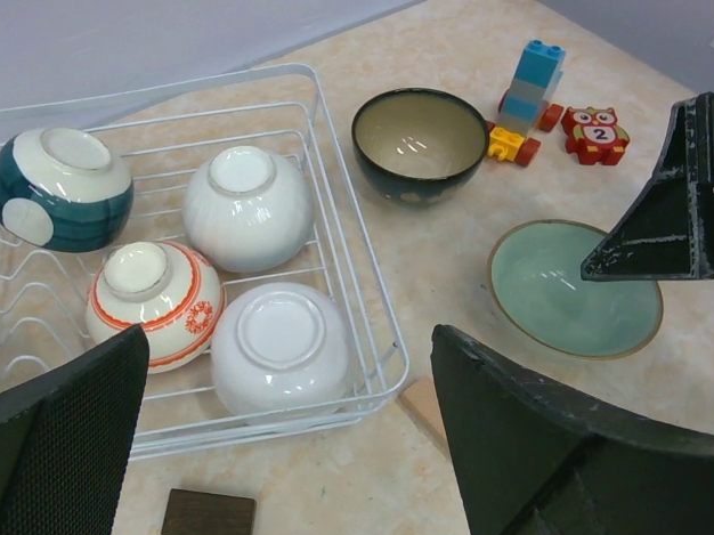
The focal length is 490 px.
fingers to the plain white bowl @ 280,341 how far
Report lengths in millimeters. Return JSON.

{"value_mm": 182}

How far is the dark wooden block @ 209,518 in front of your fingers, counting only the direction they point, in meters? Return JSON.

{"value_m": 0.006}

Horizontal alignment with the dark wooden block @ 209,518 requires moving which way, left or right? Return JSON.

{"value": "left"}

